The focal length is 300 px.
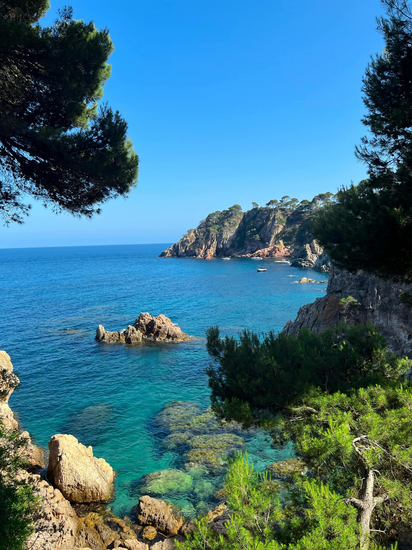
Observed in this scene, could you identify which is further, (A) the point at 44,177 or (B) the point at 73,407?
(B) the point at 73,407

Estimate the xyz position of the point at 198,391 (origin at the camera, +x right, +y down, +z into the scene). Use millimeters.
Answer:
(-512, 8399, 21781)

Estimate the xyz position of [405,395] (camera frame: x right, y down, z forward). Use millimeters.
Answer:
(4262, 2563, 6453)

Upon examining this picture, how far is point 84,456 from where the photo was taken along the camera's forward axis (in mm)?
12609

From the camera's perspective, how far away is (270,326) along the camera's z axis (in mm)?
34844

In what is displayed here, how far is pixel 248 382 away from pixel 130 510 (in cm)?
772

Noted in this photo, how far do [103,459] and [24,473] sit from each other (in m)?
3.07

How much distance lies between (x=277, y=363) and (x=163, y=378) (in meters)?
17.4

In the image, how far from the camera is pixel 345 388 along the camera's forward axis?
743 centimetres

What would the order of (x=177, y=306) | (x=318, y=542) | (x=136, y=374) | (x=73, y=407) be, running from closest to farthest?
(x=318, y=542) → (x=73, y=407) → (x=136, y=374) → (x=177, y=306)

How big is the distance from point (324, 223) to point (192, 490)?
462 inches

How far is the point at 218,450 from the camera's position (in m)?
15.1

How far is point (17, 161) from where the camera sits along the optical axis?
8469 mm

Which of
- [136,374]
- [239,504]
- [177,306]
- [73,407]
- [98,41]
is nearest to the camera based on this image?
[239,504]

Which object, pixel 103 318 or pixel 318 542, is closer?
pixel 318 542

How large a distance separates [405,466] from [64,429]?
1734 centimetres

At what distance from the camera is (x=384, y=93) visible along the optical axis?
703cm

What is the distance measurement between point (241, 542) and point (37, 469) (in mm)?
12293

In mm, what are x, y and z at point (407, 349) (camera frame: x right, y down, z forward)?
(11260, 4131, 16891)

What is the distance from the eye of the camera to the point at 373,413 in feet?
19.7

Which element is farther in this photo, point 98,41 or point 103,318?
point 103,318

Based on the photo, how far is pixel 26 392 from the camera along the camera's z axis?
70.9 feet

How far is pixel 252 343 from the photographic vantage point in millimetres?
9695
